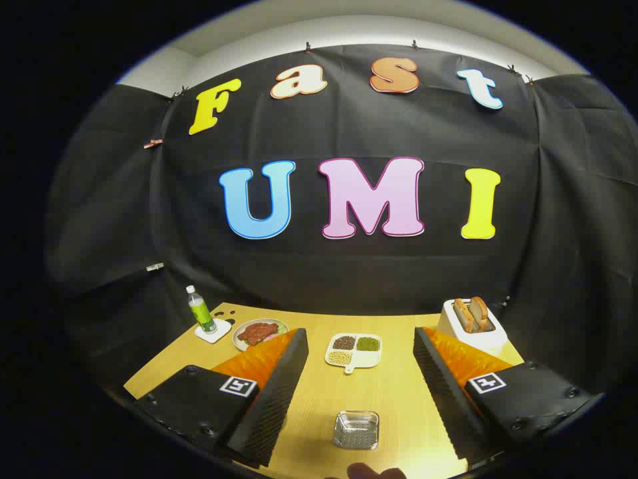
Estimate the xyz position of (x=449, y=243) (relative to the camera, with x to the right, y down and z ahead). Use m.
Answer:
(0.469, 0.014, 0.687)

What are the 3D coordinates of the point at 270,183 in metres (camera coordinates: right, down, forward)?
(-0.187, -0.236, 0.774)

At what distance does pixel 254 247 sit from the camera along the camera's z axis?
33.35 inches

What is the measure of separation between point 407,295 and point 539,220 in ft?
2.370

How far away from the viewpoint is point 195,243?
3.008 ft

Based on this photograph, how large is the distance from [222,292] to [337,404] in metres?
0.805

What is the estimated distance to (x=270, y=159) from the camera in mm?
755

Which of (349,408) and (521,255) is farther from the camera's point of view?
(521,255)

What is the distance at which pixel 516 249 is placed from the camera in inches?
24.86

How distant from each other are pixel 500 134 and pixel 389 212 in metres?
0.636

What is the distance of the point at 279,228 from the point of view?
2.634 feet

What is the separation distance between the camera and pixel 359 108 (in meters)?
0.657

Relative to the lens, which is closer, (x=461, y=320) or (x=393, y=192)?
(x=461, y=320)

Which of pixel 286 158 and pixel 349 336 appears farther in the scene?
pixel 286 158

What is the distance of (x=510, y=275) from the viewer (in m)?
0.660

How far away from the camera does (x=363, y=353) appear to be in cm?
52.2

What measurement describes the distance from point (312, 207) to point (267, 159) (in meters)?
0.278

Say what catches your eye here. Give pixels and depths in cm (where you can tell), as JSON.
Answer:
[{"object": "wooden table", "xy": [397, 393], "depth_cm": 35.3}, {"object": "white toaster", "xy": [474, 325], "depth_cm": 36.1}, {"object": "white divided dish", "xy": [354, 350], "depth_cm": 54.0}, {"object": "small square wire-mesh cutlery holder", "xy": [355, 428]}, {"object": "white coaster", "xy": [213, 331], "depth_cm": 68.2}, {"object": "round plate", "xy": [257, 332], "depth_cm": 65.4}]
